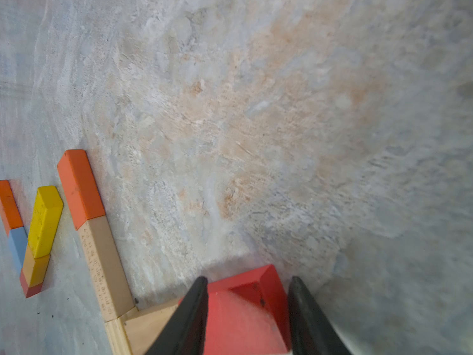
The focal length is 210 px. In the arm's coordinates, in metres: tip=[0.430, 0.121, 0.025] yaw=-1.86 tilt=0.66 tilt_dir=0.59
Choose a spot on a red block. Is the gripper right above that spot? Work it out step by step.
Red block: at (242, 309)
Going straight down, the gripper lands at: (251, 289)
Offset right in the picture ~ -0.003 m
Offset up in the picture ~ -0.009 m
Picture right, in the arm's axes = (cos(yaw), sin(yaw)) = (cos(-1.86), sin(-1.86)) = (-0.285, -0.958)
Picture up, in the arm's axes = (-sin(yaw), cos(yaw)) = (0.958, -0.285)
Move = offset right * picture right + offset up * picture up = -0.003 * (-0.285, -0.958) + (-0.009) * (0.958, -0.285) = (-0.008, 0.005) m
New position = tip + move = (0.430, 0.121) + (-0.008, 0.005) = (0.422, 0.126) m
Length of the move = sqrt((-0.008)**2 + 0.005**2) = 0.009 m
Lined up (within 0.02 m)? 0.009 < 0.02, so yes
